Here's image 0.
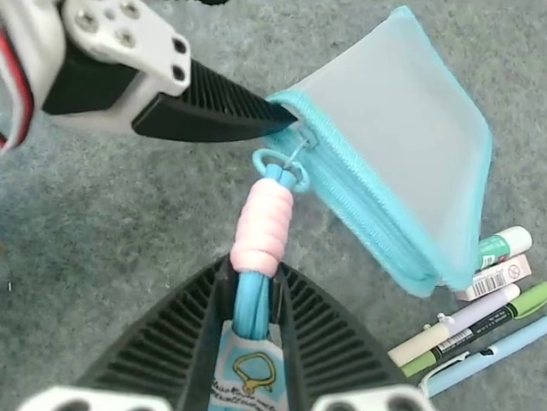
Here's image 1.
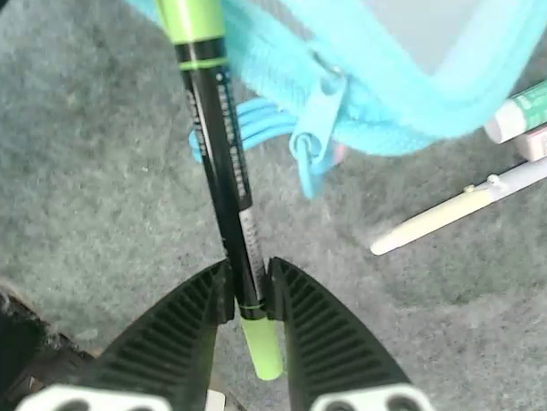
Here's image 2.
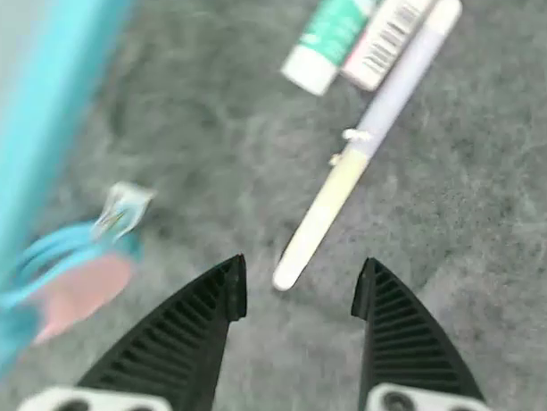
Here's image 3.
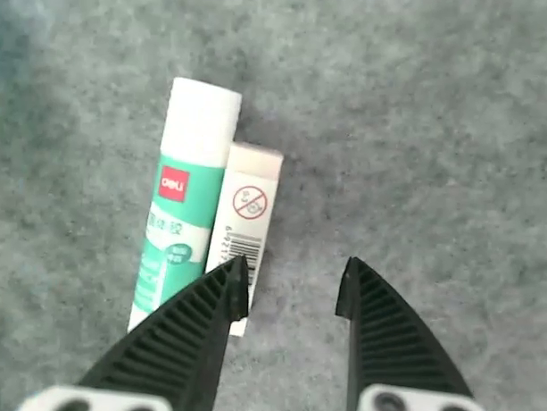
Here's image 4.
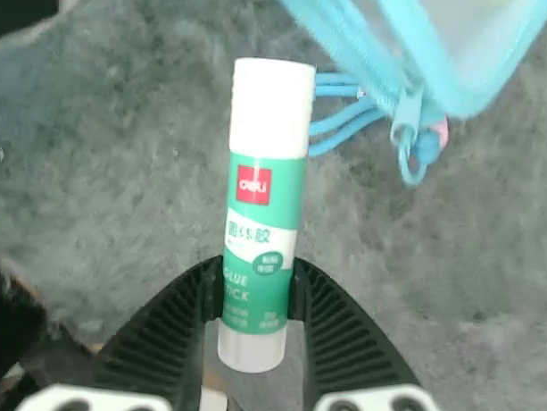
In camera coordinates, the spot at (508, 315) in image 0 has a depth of 29.5 cm.
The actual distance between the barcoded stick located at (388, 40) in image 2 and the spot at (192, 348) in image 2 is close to 14.9 cm.
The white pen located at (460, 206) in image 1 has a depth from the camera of 23.0 cm.
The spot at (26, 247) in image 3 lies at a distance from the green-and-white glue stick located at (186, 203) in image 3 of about 6.7 cm.
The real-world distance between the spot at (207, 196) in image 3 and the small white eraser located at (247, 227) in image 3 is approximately 1.6 cm.
